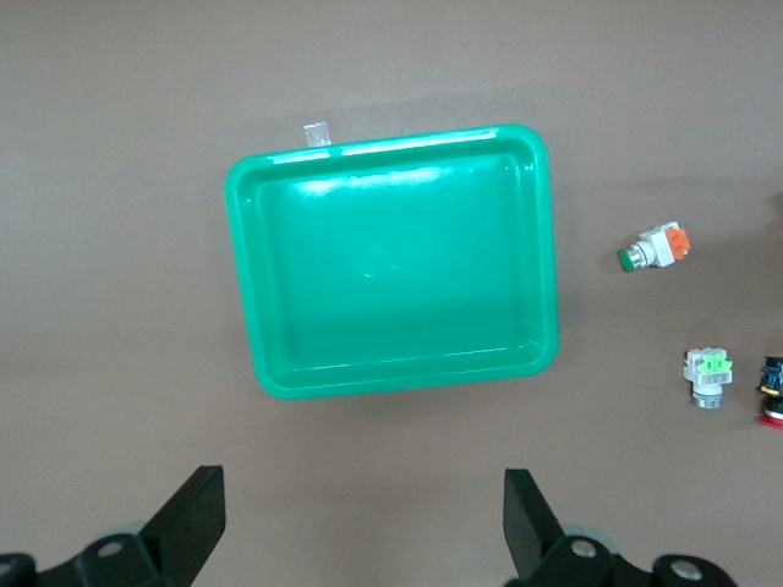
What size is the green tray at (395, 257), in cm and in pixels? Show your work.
Actual size ≈ 32.7 cm
Edge pixels: (239, 280), (552, 246)
Size in pixels = √((552 − 239)² + (280 − 246)²) = 315 px
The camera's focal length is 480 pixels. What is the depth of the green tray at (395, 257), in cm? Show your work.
Depth = focal length × actual size ÷ size in pixels = 480 × 32.7 ÷ 315 = 49.8 cm
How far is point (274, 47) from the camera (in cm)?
48.2
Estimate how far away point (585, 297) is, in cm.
52.8
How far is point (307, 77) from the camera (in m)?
0.487
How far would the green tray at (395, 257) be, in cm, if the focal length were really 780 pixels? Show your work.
Depth = focal length × actual size ÷ size in pixels = 780 × 32.7 ÷ 315 = 81.0 cm
